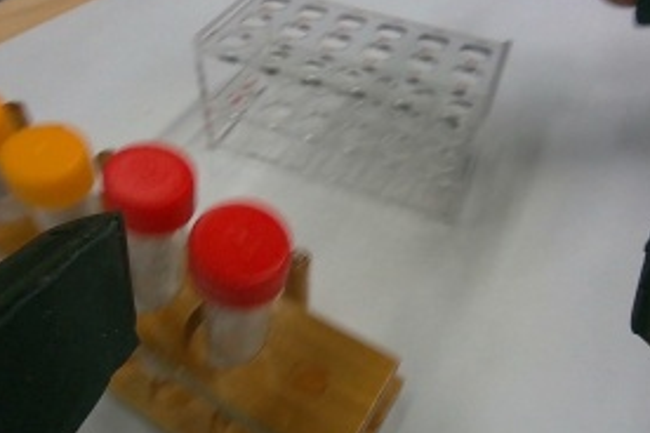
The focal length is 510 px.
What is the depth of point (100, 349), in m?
0.08
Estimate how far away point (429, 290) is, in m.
0.26
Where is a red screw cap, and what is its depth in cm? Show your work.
Pixel: (239, 238)
Edges: (240, 201), (240, 307)
Size in the image = 307 - 201 = 106 px
True size ~ 2.2 cm
Distance from the camera = focal length * true size / size in the image = 510 * 2.2 / 106 = 10.6 cm
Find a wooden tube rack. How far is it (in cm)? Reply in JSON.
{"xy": [276, 417], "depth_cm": 12.5}
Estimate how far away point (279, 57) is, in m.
0.26
